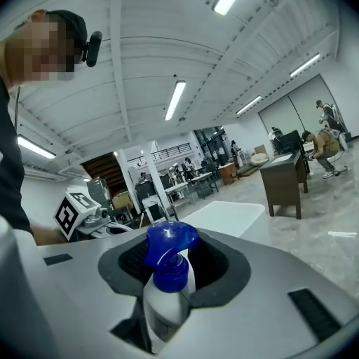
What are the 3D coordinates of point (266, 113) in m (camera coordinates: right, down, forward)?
(3.644, -2.691, 3.296)

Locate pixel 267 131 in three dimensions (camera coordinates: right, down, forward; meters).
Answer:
(3.826, -2.007, 3.624)

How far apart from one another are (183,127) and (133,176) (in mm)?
2834

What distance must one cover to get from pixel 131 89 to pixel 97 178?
2.91 m

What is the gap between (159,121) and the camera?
3.08 m

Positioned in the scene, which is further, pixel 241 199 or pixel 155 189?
pixel 155 189

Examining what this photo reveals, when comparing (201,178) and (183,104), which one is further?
(201,178)

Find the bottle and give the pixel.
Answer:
[165, 300]

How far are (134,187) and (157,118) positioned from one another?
248.6 centimetres

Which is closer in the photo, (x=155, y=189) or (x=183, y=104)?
(x=183, y=104)

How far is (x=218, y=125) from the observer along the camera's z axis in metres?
4.49

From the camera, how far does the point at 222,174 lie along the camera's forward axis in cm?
434.3

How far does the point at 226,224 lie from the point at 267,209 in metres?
1.34

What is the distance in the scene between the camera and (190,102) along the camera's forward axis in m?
2.67

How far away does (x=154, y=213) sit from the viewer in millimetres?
2882

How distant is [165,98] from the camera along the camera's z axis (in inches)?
86.66

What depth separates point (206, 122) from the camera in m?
4.25

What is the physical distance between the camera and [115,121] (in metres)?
2.25
